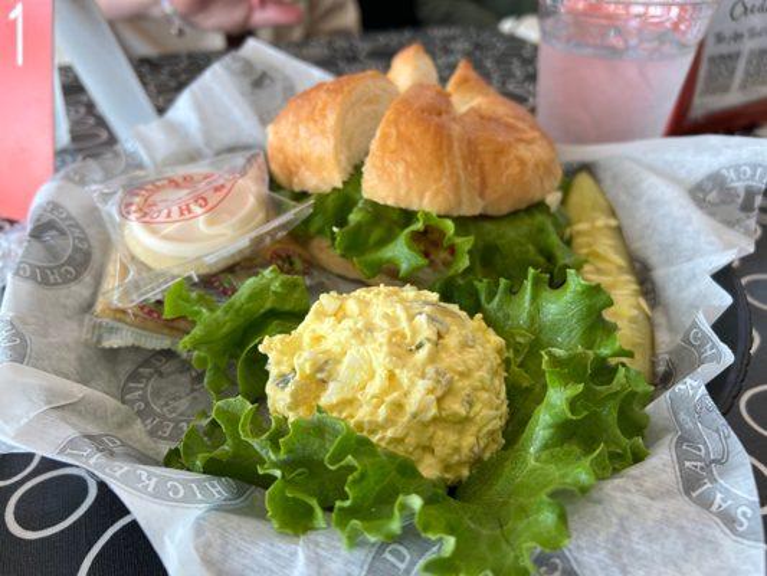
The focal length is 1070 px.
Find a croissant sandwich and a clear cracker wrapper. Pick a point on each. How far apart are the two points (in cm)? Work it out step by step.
Croissant sandwich: at (406, 166), depth ≈ 42.7 cm
Clear cracker wrapper: at (190, 222), depth ≈ 42.6 cm
Difference across the image ≈ 8.9 cm
Depth difference = 42.7 - 42.6 = 0.1 cm
Total distance = √(difference across the image² + depth difference²) = √(8.9² + 0.1²) = 8.9 cm
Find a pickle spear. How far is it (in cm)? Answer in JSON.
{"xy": [610, 267], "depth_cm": 44.5}
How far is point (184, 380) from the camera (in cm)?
41.3
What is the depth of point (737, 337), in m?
0.389
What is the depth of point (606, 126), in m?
0.530
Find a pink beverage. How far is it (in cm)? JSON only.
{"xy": [606, 95], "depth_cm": 51.7}
